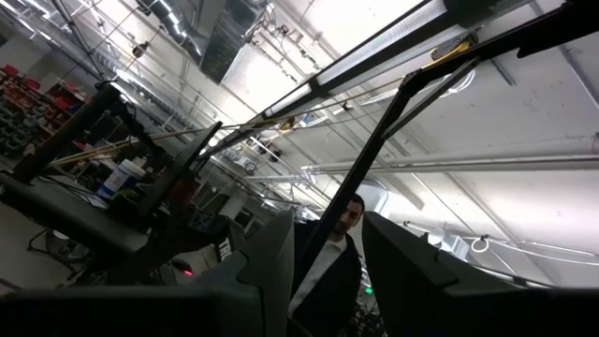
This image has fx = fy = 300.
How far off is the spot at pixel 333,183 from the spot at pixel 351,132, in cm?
166.0
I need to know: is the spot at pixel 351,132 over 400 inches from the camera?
no
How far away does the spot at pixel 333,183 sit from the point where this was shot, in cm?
551.0
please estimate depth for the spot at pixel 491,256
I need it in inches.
174.9
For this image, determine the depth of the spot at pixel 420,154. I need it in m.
3.606
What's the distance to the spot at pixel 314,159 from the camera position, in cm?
556.3
